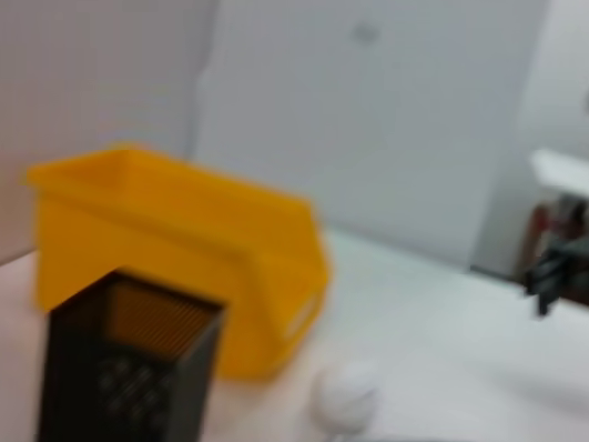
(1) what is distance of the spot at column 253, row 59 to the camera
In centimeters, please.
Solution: 88.0 cm
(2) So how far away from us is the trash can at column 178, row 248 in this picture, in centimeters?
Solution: 48.0 cm
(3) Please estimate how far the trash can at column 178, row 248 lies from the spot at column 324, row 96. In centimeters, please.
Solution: 44.5 cm
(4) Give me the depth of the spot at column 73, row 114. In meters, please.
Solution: 0.644 m
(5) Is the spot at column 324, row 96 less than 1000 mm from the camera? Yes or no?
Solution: yes
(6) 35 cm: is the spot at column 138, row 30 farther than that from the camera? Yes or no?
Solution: yes
